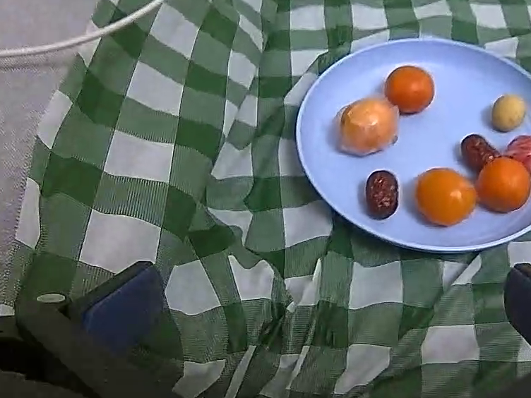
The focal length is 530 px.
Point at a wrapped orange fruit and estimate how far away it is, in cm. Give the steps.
Pixel: (369, 126)
Edges: (339, 127), (397, 127)
Span in the image = 397 - 339 = 58 px
Real span: about 4.1 cm
Depth = focal length * real span / span in the image = 530 * 4.1 / 58 = 37.5 cm
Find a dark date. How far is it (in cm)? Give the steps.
Pixel: (382, 193)
Edges: (382, 170), (382, 219)
Span in the image = 219 - 170 = 49 px
Real span: about 3.2 cm
Depth = focal length * real span / span in the image = 530 * 3.2 / 49 = 34.6 cm
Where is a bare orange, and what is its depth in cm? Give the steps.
Pixel: (410, 89)
Edges: (392, 71), (428, 106)
Span in the image = sqrt((428 - 392)^2 + (106 - 71)^2) = 50 px
Real span: about 3.8 cm
Depth = focal length * real span / span in the image = 530 * 3.8 / 50 = 40.3 cm
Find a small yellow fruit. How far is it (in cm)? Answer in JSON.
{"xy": [509, 114], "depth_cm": 38.3}
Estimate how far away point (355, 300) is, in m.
0.30
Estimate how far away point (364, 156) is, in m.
0.38
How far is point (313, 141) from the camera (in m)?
0.38
